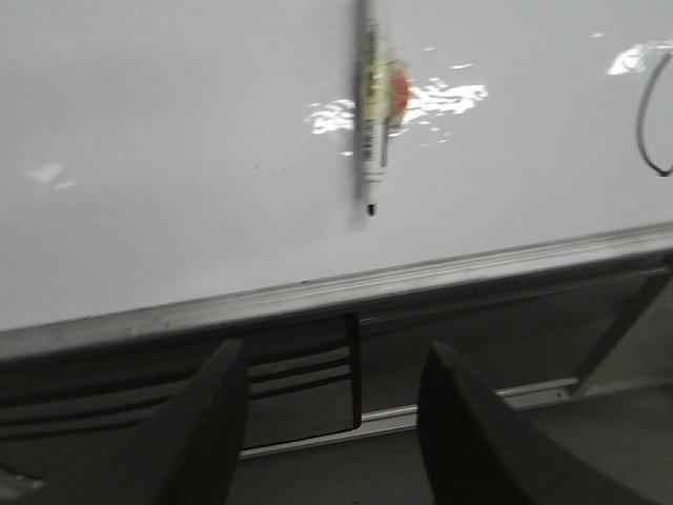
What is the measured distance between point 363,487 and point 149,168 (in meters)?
0.930

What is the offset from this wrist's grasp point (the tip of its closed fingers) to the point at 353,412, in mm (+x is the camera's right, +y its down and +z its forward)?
(20, 184, 505)

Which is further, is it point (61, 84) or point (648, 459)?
point (648, 459)

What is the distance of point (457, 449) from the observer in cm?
9.0

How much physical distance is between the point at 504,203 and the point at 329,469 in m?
0.891

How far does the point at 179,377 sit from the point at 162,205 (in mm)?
201

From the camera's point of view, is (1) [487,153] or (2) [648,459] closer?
(1) [487,153]

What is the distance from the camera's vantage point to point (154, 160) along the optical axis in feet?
1.010

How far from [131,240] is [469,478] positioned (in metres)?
0.278

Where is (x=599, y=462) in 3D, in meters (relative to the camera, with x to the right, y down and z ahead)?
(0.534, 0.469, 1.064)

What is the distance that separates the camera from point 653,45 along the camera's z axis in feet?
1.059

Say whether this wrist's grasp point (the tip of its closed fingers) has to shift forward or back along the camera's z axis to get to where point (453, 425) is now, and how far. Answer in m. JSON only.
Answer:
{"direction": "back", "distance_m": 0.024}

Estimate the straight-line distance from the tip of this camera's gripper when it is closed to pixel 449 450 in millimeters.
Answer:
31

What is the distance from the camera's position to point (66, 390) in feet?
1.423

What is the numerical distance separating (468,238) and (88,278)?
9.51 inches

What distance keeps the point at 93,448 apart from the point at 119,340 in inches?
12.01

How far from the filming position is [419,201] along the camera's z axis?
0.333 metres

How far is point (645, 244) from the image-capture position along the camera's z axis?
352mm

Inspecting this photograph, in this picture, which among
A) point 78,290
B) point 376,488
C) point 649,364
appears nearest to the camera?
point 78,290

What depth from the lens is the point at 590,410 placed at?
1124mm

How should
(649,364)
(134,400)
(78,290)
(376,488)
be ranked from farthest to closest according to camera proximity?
(376,488)
(649,364)
(134,400)
(78,290)

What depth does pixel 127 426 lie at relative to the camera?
0.523 meters

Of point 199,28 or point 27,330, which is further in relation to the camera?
point 27,330

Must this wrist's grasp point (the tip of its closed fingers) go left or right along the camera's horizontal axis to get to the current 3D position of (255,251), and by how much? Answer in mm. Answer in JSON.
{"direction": "left", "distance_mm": 52}

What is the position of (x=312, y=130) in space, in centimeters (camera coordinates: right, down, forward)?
(-1.5, -6.1, 31.4)

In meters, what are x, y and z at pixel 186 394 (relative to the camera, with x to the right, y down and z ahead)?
(-0.025, 0.027, 0.088)

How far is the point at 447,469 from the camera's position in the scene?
0.097 meters
